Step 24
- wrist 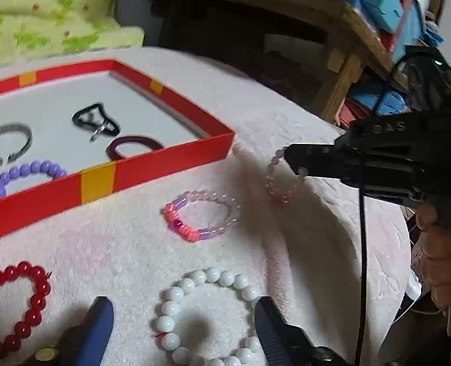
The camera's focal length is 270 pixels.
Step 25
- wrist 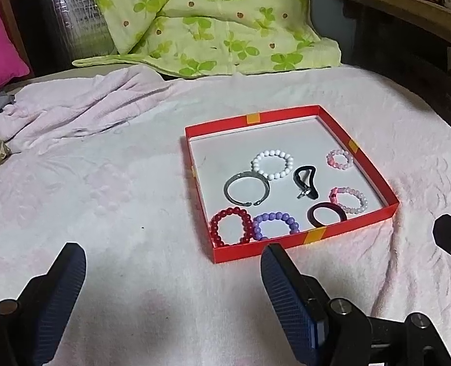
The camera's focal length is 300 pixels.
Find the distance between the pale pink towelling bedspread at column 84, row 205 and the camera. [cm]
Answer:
43
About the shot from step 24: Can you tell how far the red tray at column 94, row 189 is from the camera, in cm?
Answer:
17
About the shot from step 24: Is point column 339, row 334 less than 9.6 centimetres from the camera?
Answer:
no
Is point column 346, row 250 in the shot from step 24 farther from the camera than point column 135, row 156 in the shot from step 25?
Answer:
no
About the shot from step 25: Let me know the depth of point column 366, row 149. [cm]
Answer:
50
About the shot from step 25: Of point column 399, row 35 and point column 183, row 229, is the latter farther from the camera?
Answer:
no
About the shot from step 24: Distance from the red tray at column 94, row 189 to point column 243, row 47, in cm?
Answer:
92
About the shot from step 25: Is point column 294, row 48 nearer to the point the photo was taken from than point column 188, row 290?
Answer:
no
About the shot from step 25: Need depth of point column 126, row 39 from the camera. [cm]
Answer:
87
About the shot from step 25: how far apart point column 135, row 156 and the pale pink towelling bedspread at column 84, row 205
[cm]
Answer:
13
